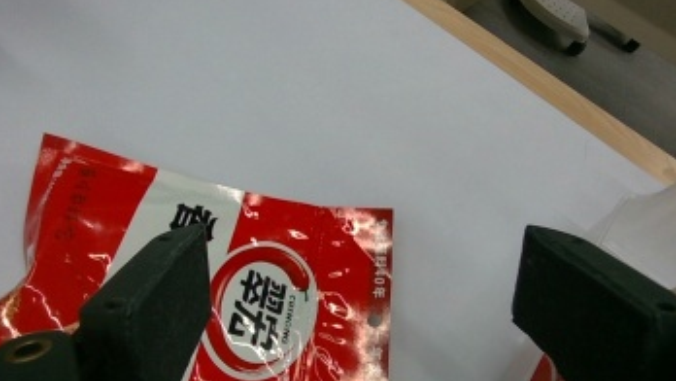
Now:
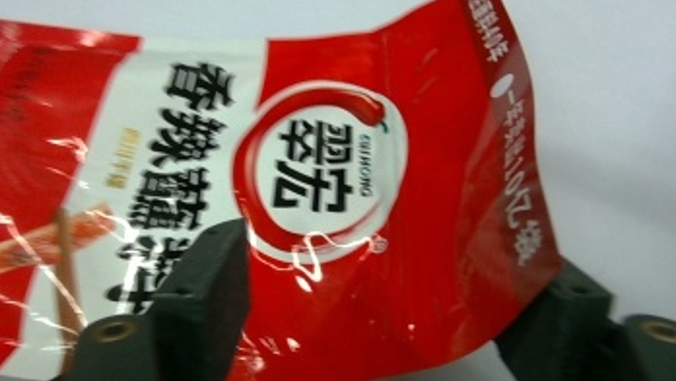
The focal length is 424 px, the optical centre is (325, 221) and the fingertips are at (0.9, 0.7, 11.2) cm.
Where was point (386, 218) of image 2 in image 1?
[292, 363]
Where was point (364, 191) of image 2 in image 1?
[284, 339]
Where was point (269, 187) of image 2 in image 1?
[228, 318]
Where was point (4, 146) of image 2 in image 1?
[59, 256]
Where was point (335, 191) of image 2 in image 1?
[267, 333]
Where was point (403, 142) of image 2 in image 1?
[314, 311]
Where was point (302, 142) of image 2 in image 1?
[253, 290]
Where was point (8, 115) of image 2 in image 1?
[63, 230]
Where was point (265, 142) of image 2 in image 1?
[230, 282]
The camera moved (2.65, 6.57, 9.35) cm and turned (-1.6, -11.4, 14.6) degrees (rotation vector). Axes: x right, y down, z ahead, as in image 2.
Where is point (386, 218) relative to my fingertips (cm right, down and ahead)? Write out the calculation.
In image 1: (292, 363)
Lens distortion: small
Without the rotation = (292, 363) rotated by (1.6, 11.4, -14.6) degrees = (411, 345)
Shift in y = 345 - 218 = 127 px
Pixels from centre = 345 - 221 = 124 px
Depth = (focal length * move down - pixels from centre * move ahead) / shift = (424 * 6.57 - 124 * 9.35) / 127 = (2785.68 - 1159.4) / 127 = 1626.28 / 127 = 12.8 cm
Right of the camera = (x - centre x) * depth / focal length = (386 - 325) * 12.8 / 424 = 1.8 cm
Down from the camera = (y - centre y) * depth / focal length = (218 - 221) * 12.8 / 424 = -0.1 cm
Offset = (right, down, depth) - fingertips = (1.8, -0.1, 12.8) - (0.9, 0.7, 11.2) = (0.9, -0.8, 1.6) cm
Would the fingertips close on that exact spot? no
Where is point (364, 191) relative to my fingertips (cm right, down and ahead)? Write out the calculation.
In image 1: (284, 339)
Lens distortion: small
Without the rotation = (284, 339) rotated by (1.6, 11.4, -14.6) degrees = (397, 323)
Shift in y = 323 - 191 = 132 px
Pixels from centre = 323 - 221 = 102 px
Depth = (focal length * move down - pixels from centre * move ahead) / shift = (424 * 6.57 - 102 * 9.35) / 132 = (2785.68 - 953.7) / 132 = 1831.98 / 132 = 13.9 cm
Right of the camera = (x - centre x) * depth / focal length = (364 - 325) * 13.9 / 424 = 1.3 cm
Down from the camera = (y - centre y) * depth / focal length = (191 - 221) * 13.9 / 424 = -1.0 cm
Offset = (right, down, depth) - fingertips = (1.3, -1.0, 13.9) - (0.9, 0.7, 11.2) = (0.4, -1.7, 2.7) cm
Would the fingertips close on that exact spot? no
